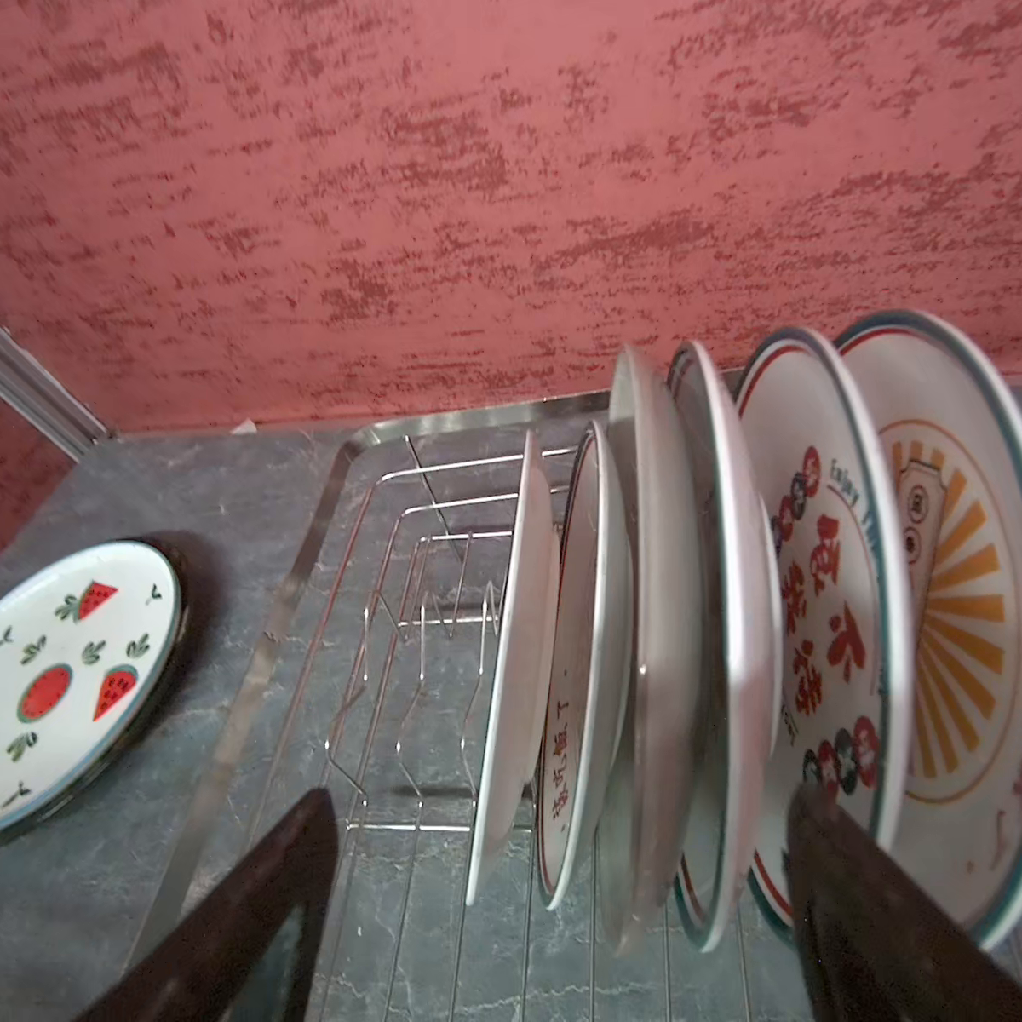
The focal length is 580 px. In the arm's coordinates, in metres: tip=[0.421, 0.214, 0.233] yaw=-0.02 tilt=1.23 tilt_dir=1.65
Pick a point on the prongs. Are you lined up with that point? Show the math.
Prongs: at (444, 620)
Going straight down, the gripper lands at: (626, 911)
Error right in the image ~ -0.130 m
Error up in the image ~ 0.181 m
Image right, in the arm's axes = (cos(yaw), sin(yaw)) = (cos(-0.02), sin(-0.02)) = (1.000, -0.020)
Image up, in the arm's axes = (-sin(yaw), cos(yaw)) = (0.020, 1.000)
Move = error right * image right + error up * image up = -0.130 * (1.000, -0.020) + 0.181 * (0.020, 1.000) = (-0.126, 0.184) m
Target = tip + move = (0.421, 0.214) + (-0.126, 0.184) = (0.295, 0.398) m
Distance to move = sqrt((-0.126)**2 + 0.184**2) = 0.223 m
Lined up (within 0.02 m)? 0.223 >= 0.02, so no
